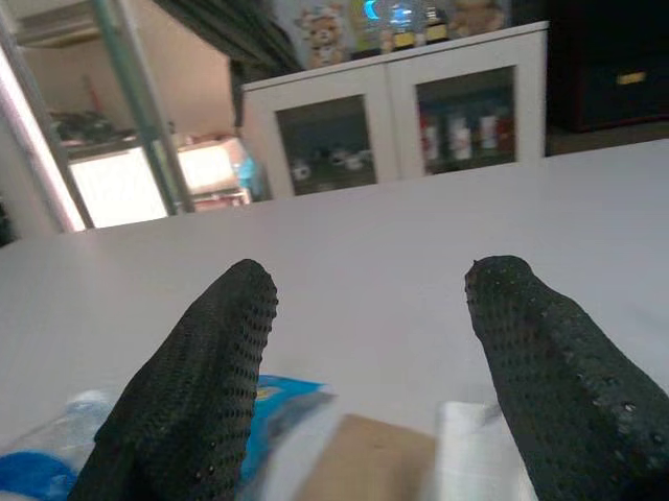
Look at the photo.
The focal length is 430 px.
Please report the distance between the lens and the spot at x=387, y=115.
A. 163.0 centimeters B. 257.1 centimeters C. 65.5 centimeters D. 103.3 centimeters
D.
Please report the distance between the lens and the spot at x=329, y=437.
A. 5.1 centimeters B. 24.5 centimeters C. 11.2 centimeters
B.
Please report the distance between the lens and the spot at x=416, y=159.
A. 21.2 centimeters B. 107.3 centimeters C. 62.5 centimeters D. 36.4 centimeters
B.
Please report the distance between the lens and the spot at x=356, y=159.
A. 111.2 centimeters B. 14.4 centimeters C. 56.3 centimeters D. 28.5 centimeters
A.
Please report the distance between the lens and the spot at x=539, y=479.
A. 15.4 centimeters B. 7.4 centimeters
B.
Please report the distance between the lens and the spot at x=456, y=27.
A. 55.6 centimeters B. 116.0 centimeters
B.
